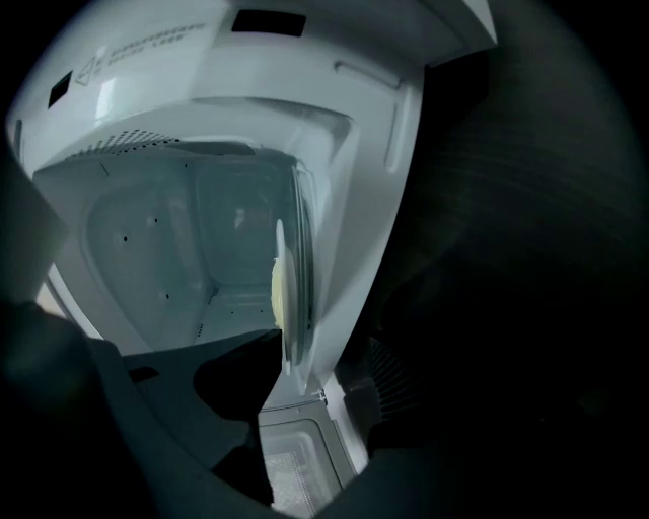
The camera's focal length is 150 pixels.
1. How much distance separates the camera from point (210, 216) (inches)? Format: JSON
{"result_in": 10.4}
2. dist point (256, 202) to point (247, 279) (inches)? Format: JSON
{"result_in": 7.7}
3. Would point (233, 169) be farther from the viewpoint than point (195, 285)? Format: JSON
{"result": false}
